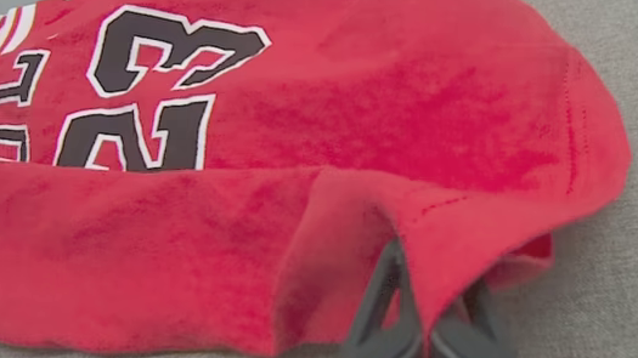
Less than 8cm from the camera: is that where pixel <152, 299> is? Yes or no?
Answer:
No.
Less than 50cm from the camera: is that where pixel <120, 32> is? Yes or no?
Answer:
Yes.
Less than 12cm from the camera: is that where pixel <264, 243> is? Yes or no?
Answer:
No.
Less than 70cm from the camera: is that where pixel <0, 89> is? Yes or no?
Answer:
Yes.
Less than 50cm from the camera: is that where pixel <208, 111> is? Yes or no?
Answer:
Yes.
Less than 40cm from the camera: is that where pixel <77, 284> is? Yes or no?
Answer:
Yes.
